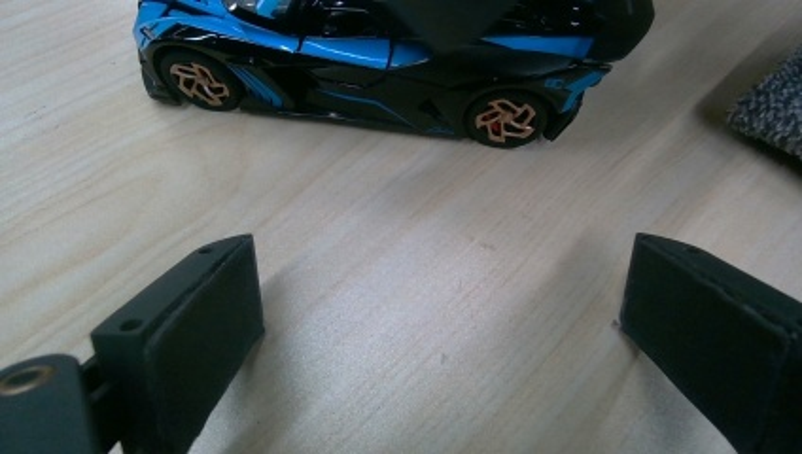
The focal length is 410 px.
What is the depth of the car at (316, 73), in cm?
11.4
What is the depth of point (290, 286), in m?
0.101
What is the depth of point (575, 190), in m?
0.115
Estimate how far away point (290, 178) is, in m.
0.117
